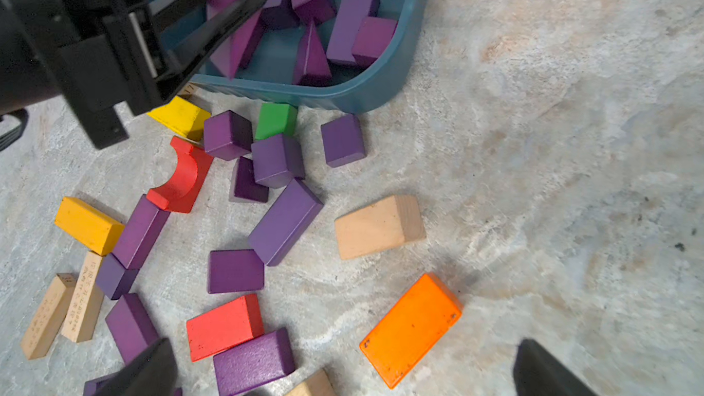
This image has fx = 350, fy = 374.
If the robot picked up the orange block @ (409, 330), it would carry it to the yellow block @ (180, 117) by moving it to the left in the frame.
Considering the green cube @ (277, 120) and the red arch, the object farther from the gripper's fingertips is the red arch.
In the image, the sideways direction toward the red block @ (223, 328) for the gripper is left.
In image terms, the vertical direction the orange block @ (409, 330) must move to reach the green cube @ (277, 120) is up.
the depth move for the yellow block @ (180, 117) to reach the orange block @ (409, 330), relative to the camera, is closer
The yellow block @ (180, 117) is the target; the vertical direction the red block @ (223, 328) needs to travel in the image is up.
